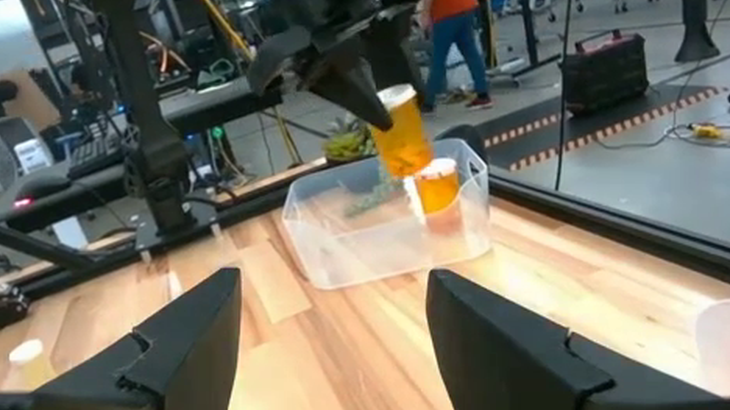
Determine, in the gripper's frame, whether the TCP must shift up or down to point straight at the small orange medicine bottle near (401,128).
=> The gripper should go down.
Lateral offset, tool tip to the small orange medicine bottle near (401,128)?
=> Maybe 0.077 m right.
